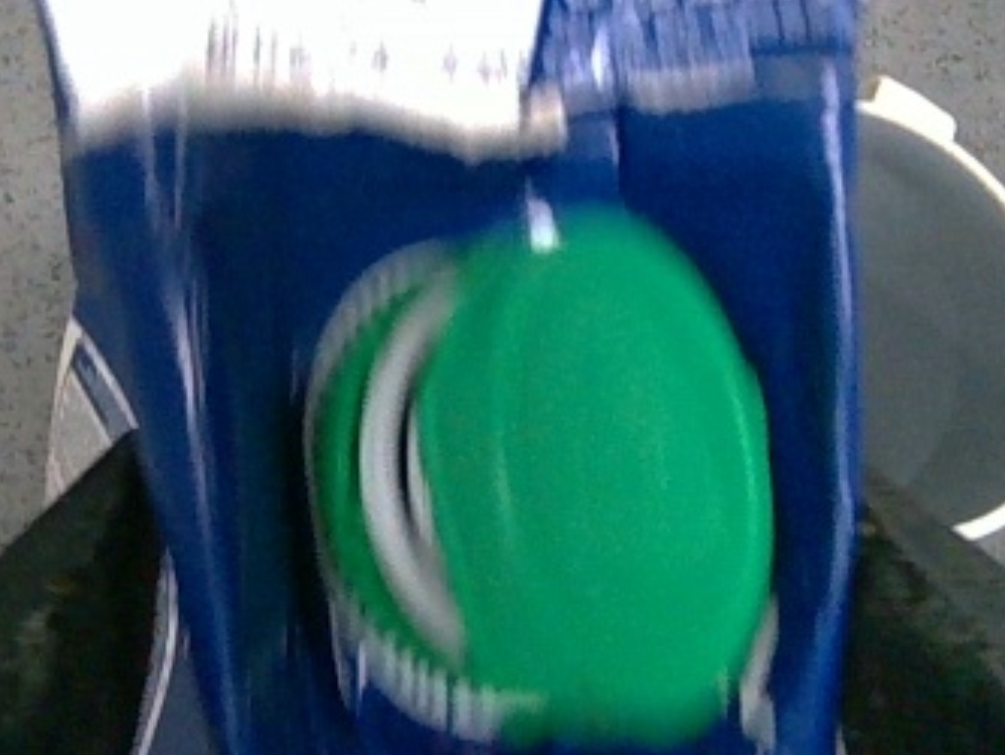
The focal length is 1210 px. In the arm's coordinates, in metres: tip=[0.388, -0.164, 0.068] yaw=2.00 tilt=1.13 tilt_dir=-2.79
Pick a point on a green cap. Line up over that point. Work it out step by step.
Green cap: at (556, 472)
Going straight down, the gripper lands at: (479, 479)
Gap right in the picture ≈ -0.005 m (measured parallel to the ground, though from here the point appears right of the landing spot)
Gap up in the picture ≈ -0.013 m
Picture right, in the arm's axes = (cos(yaw), sin(yaw)) = (cos(2.00), sin(2.00)) = (-0.416, 0.909)
Picture up, in the arm's axes = (-sin(yaw), cos(yaw)) = (-0.909, -0.416)
Move = gap right × picture right + gap up × picture up = -0.005 × (-0.416, 0.909) + (-0.013) × (-0.909, -0.416) = (0.014, 0.001) m
Goal = tip + move = (0.388, -0.164) + (0.014, 0.001) = (0.402, -0.163) m
Distance to move = √(0.014² + 0.001²) = 0.014 m
Lined up before moving (within 0.02 m)? 0.014 < 0.02, so yes
